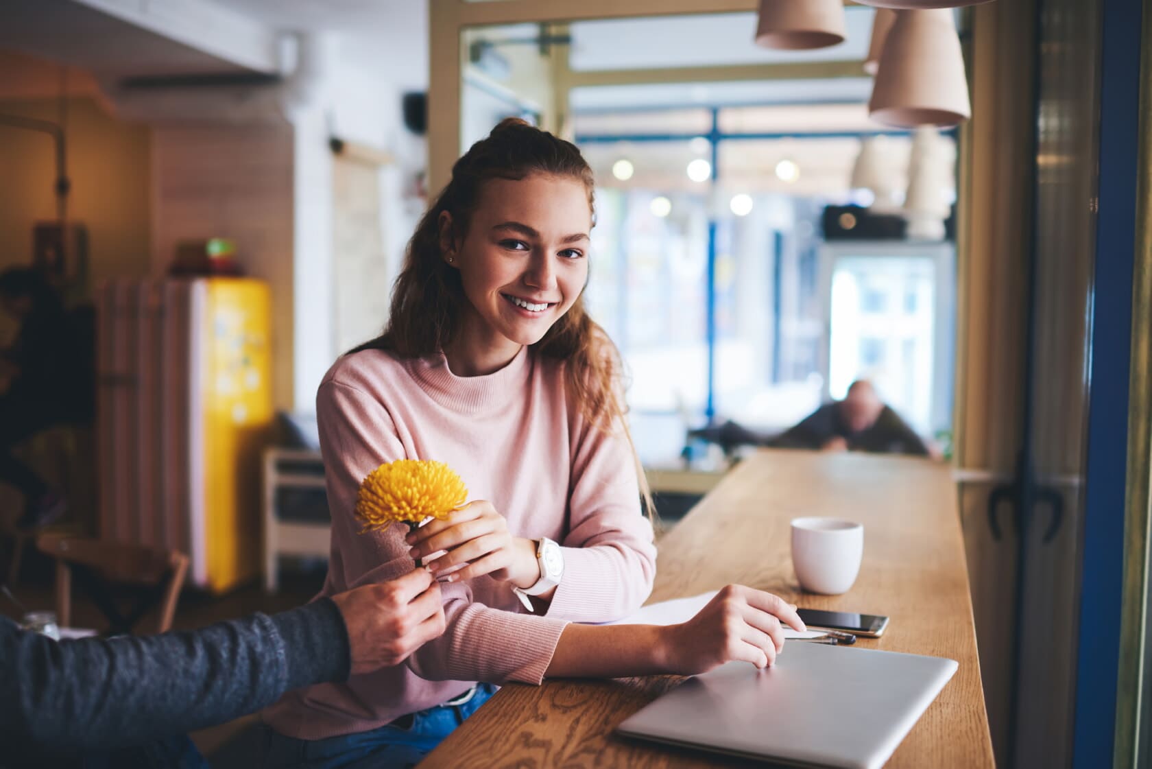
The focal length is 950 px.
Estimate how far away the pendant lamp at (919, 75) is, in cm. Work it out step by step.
Edges: (917, 9), (917, 126)
True size across the view ≈ 22.7 cm
Size in pixels = 126 − 9 = 117 px
Depth = focal length × true size / size in pixels = 950 × 22.7 / 117 = 184.3 cm
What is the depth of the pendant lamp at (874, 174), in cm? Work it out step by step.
Edges: (868, 136), (877, 211)
True size across the view ≈ 34.1 cm
Size in pixels = √((877 − 868)² + (211 − 136)²) = 76 px
Depth = focal length × true size / size in pixels = 950 × 34.1 / 76 = 426.2 cm
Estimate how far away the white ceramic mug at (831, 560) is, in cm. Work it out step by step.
Edges: (826, 517), (826, 595)
True size across the view ≈ 11.3 cm
Size in pixels = 595 − 517 = 78 px
Depth = focal length × true size / size in pixels = 950 × 11.3 / 78 = 137.6 cm
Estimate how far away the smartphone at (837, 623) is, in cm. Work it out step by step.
Edges: (798, 614), (887, 623)
True size across the view ≈ 11.8 cm
Size in pixels = √((887 − 798)² + (623 − 614)²) = 89 px
Depth = focal length × true size / size in pixels = 950 × 11.8 / 89 = 126.0 cm
